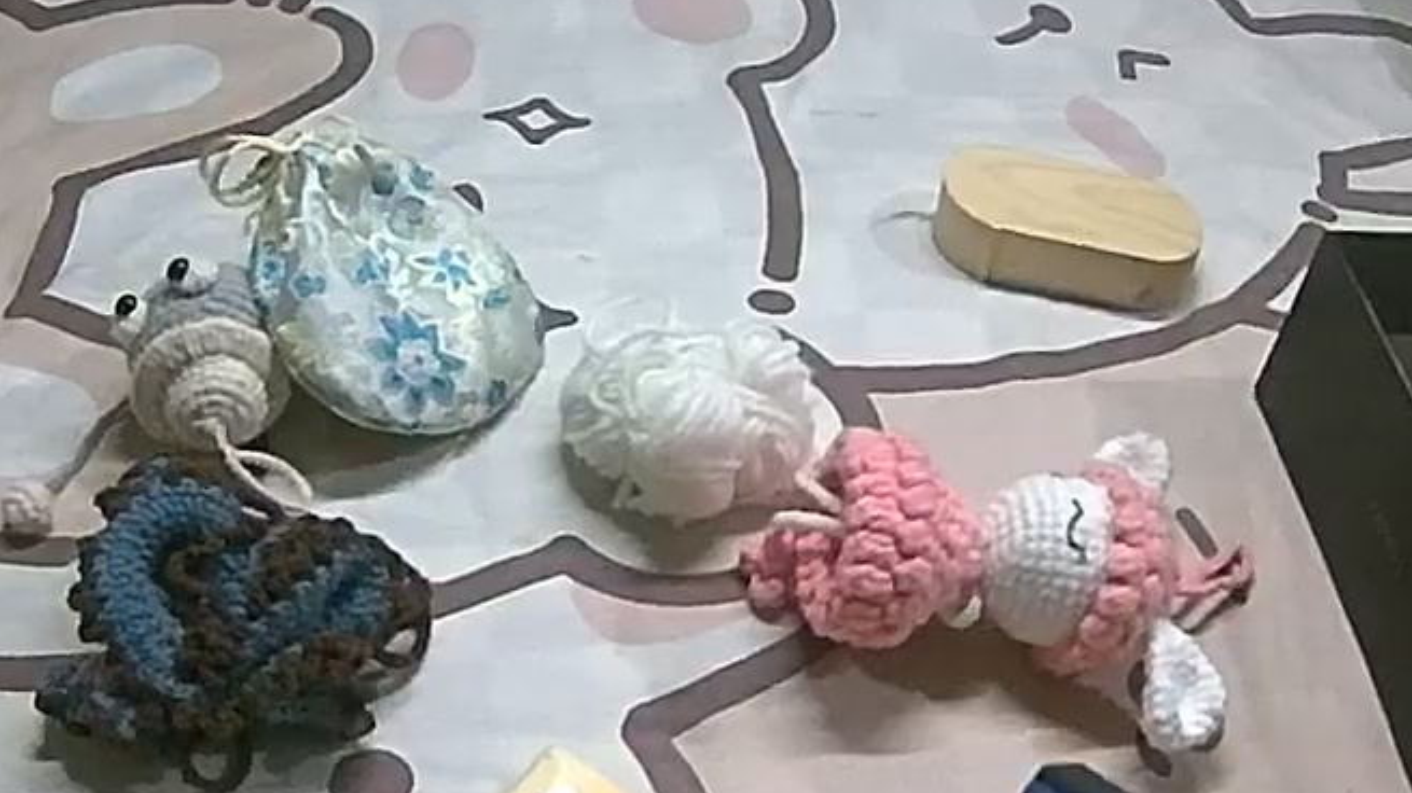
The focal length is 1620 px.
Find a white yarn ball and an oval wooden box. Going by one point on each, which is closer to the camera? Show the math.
White yarn ball: pixel (682, 419), depth ≈ 42.3 cm
Oval wooden box: pixel (1070, 235), depth ≈ 49.8 cm
Depths: 42.3 < 49.8
Closer: white yarn ball
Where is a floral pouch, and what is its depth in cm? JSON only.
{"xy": [397, 300], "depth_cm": 46.0}
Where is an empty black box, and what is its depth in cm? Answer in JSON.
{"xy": [1346, 343], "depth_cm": 42.2}
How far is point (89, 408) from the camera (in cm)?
48.7
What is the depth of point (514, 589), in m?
0.437
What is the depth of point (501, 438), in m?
0.472
